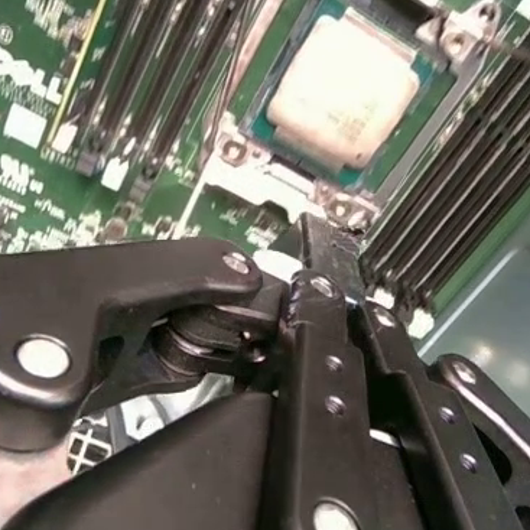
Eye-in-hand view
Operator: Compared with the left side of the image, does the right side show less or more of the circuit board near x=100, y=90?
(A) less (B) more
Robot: A
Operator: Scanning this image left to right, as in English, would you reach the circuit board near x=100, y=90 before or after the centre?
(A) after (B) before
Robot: B
